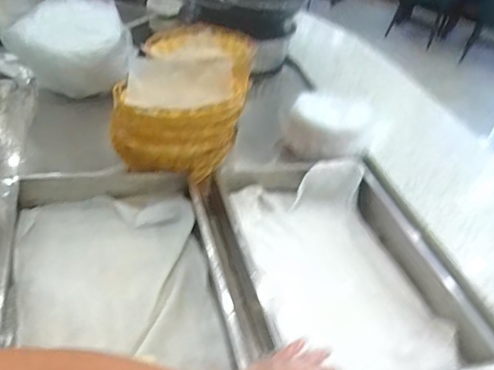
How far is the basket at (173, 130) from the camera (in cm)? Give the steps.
Opposite edges: (192, 24), (193, 183)
Actual size ≈ 31.9 cm
Size in the image = √((193 − 192)² + (183 − 24)²) = 159 px
Focal length ≈ 450 px
Distance from the camera = focal length × actual size / size in the image = 450 × 31.9 / 159 = 90.3 cm
